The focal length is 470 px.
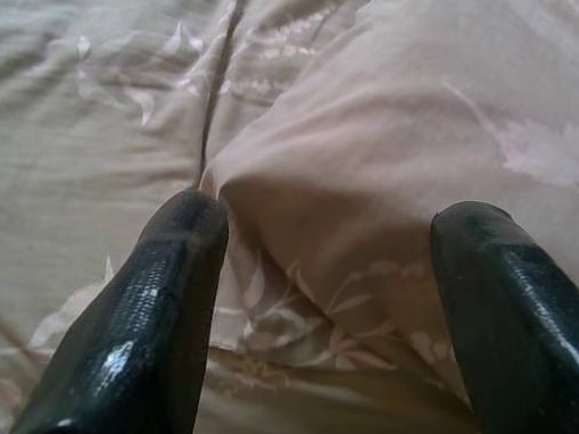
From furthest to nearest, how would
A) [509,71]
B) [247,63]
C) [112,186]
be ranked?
[247,63], [112,186], [509,71]

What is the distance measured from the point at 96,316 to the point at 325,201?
0.691 feet

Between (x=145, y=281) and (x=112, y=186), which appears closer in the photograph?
(x=145, y=281)

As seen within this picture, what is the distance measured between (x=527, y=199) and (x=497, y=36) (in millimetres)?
129

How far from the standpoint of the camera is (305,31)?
428 millimetres

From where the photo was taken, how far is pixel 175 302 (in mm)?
65

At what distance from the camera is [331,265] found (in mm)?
286

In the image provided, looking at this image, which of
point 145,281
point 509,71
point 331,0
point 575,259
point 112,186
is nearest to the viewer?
point 145,281

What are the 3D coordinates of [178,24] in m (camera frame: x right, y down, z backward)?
(-0.101, -0.173, -0.403)

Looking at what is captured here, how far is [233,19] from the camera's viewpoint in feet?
1.366

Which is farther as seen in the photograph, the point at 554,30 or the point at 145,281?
the point at 554,30

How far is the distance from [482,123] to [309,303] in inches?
6.43

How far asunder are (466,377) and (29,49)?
410 millimetres

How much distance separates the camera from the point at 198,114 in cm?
37.8

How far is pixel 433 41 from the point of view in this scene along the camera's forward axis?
304 mm

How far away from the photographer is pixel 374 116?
275mm

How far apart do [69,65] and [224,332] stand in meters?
0.250

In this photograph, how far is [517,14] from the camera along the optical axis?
0.324 m

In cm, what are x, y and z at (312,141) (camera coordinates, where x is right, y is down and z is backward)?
(1.3, -4.5, -27.2)

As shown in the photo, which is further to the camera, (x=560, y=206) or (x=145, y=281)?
(x=560, y=206)

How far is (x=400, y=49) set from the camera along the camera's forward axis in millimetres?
301

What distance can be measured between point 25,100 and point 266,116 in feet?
0.629

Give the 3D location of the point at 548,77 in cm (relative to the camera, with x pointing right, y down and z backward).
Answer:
(17.5, -9.4, -30.1)
